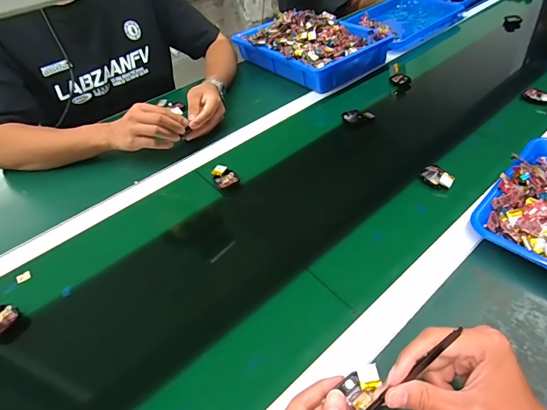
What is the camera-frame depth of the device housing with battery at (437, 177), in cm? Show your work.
Edges: (424, 168), (451, 187)
Actual span parallel to the image plane ≈ 5.1 cm
Apparent span = √((451 − 424)² + (187 − 168)²) = 33 px
Focal length ≈ 350 px
Distance from the camera = focal length × actual span ÷ apparent span = 350 × 5.1 ÷ 33 = 54.1 cm
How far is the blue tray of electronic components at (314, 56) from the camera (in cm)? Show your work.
Edges: (232, 39), (389, 48)
Actual span parallel to the image plane ≈ 40.9 cm
Apparent span = √((389 − 232)² + (48 − 39)²) = 157 px
Distance from the camera = focal length × actual span ÷ apparent span = 350 × 40.9 ÷ 157 = 91.2 cm
